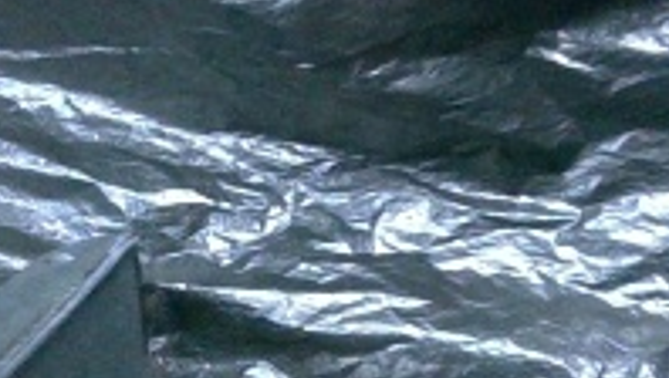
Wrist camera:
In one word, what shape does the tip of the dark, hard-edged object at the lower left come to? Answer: Pointed
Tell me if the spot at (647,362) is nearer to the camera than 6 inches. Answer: yes
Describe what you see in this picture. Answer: A shiny, crumpled sheet of dark plastic or foil-like material fills the view, with part of a dark, hard-edged object in the lower left corner.
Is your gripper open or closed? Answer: I can't tell, because at most one possible finger is visible at the edge of the view.
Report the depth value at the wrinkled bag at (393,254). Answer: 4.1 inches
